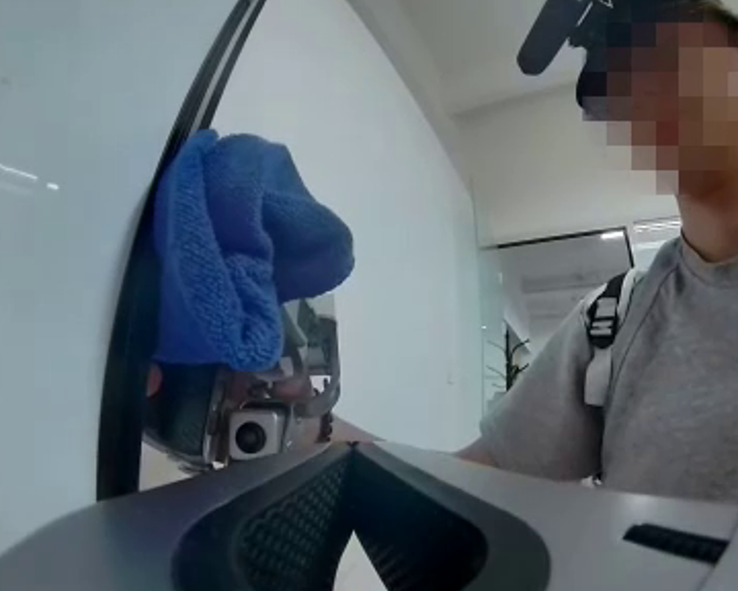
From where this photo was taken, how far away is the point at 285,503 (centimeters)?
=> That's 6.9 cm.
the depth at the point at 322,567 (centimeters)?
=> About 8.5 cm from the camera.
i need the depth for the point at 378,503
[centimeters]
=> The camera is 8.6 cm from the point at 378,503.
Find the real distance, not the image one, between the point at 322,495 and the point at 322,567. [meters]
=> About 0.031 m apart.
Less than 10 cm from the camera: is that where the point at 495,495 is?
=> Yes
